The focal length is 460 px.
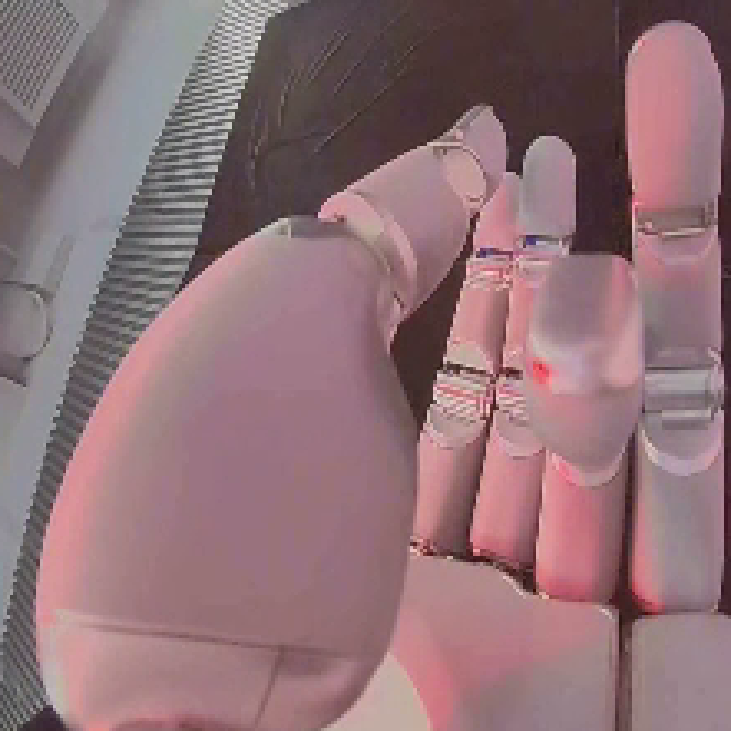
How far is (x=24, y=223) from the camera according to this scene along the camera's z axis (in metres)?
1.52

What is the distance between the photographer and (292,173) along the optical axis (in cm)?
100.6

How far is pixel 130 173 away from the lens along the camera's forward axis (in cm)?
136.6

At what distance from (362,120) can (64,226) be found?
1.26 metres

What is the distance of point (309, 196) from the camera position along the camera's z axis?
0.96m

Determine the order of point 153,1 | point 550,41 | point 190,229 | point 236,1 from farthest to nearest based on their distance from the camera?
point 153,1 → point 236,1 → point 190,229 → point 550,41

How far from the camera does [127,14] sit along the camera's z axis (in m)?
1.75

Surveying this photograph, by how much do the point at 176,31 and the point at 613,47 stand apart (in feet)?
5.60

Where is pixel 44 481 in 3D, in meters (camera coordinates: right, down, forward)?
(-0.935, 0.295, 1.120)

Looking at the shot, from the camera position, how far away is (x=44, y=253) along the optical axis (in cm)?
142.4

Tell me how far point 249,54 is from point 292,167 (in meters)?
0.54

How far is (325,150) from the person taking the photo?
98.1cm

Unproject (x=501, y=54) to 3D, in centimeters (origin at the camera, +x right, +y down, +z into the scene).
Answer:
(29.1, -52.8, 83.4)

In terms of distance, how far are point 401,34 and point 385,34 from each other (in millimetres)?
53

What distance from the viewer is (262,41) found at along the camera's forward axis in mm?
1267

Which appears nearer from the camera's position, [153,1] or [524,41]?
[524,41]

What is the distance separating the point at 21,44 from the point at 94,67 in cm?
37.2

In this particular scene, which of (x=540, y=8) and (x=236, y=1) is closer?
(x=540, y=8)

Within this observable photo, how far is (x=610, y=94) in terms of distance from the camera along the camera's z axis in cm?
70.0

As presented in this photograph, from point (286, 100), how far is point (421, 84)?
0.40m

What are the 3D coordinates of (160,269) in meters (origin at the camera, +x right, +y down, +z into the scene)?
(-0.556, -0.197, 1.131)

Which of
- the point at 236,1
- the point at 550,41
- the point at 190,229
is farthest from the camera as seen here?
the point at 236,1

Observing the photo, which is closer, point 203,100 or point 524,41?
point 524,41
